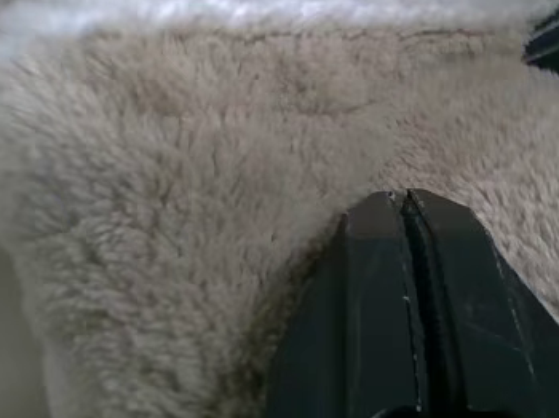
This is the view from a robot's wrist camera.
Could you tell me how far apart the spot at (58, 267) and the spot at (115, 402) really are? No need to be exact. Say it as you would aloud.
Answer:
Two centimetres
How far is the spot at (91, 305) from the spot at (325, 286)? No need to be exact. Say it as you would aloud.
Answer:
Three centimetres
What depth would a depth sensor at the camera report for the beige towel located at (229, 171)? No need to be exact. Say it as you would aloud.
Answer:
Nine centimetres
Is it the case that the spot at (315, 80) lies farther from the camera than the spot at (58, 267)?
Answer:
Yes
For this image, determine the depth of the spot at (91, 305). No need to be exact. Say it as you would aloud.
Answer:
Eight centimetres
